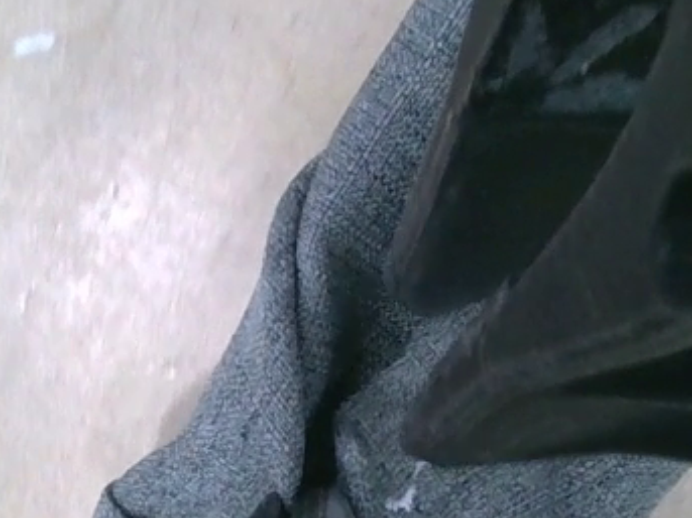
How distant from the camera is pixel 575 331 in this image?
0.242ft

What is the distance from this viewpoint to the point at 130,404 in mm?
188

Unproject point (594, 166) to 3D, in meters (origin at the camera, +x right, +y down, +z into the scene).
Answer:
(0.031, -0.011, 0.110)

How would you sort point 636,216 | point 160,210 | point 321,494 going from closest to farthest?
point 636,216 → point 321,494 → point 160,210

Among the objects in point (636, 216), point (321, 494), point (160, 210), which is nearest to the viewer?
point (636, 216)

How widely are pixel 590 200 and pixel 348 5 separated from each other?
10.9cm

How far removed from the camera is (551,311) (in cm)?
7.9

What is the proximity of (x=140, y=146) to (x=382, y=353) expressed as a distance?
0.222 feet

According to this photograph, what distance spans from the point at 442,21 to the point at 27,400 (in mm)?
123

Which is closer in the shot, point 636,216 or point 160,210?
point 636,216

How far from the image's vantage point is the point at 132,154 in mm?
179

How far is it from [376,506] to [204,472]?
31mm

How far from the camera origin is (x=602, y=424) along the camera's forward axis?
4.03 inches

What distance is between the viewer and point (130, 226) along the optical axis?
0.182 metres

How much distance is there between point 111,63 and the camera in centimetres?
17.7

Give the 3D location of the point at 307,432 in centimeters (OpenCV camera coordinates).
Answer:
(-0.7, 3.0, 14.7)

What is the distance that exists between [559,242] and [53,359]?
142 millimetres

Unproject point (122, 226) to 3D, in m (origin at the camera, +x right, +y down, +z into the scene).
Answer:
(-0.046, -0.006, 0.182)

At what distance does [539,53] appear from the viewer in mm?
93

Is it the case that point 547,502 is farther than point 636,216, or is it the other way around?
point 547,502

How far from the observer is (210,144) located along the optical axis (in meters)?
0.177

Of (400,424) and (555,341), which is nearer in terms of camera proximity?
(555,341)

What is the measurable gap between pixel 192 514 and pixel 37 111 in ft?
0.289
